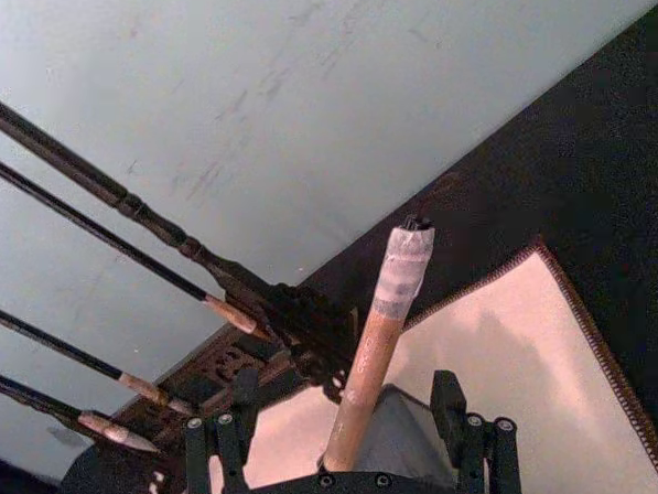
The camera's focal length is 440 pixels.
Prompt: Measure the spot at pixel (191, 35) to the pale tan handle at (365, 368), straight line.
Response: 30.8 centimetres

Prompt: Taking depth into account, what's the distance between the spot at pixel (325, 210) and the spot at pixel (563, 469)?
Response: 30.8 centimetres

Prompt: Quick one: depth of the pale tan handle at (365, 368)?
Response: 16.2 centimetres

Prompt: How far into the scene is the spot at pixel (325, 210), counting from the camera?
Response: 44.5 centimetres

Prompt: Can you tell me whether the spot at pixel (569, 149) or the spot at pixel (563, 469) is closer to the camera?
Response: the spot at pixel (563, 469)

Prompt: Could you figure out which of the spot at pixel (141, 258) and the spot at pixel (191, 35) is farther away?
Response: the spot at pixel (191, 35)

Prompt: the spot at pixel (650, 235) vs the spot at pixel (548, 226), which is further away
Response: the spot at pixel (548, 226)

